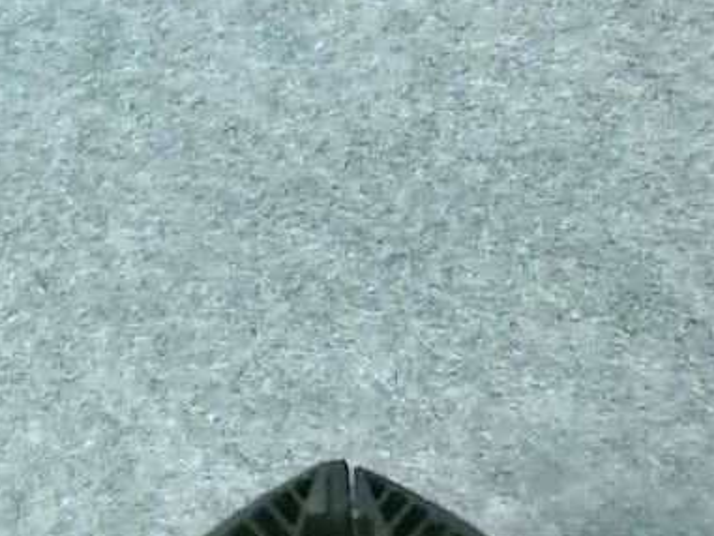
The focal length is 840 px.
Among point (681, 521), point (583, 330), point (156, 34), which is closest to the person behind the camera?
point (681, 521)

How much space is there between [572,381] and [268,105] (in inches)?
5.42

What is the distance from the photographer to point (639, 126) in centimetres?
24.2

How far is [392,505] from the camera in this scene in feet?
0.393

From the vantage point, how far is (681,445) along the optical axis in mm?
192

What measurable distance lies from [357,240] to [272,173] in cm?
4.0

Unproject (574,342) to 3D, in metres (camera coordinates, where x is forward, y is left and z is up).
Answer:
(0.213, -0.056, -0.019)

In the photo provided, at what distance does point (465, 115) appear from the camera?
260mm

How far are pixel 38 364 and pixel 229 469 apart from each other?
71 millimetres

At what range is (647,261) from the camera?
0.720 feet

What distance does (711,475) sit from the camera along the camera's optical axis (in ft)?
0.613

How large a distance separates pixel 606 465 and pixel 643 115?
0.106 meters

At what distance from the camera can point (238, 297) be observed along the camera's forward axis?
0.805 ft

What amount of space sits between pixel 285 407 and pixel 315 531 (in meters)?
0.108

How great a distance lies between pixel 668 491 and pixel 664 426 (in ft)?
0.053

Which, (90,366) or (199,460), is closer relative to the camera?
(199,460)

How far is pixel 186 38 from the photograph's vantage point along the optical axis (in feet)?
1.015

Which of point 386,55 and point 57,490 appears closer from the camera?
point 57,490

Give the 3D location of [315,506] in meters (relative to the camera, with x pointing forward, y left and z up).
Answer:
(0.117, 0.006, -0.034)

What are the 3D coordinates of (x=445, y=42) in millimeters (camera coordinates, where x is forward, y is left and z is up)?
(278, -29, 72)

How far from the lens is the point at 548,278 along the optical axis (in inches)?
8.82

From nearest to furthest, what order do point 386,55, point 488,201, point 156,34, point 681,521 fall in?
point 681,521 → point 488,201 → point 386,55 → point 156,34
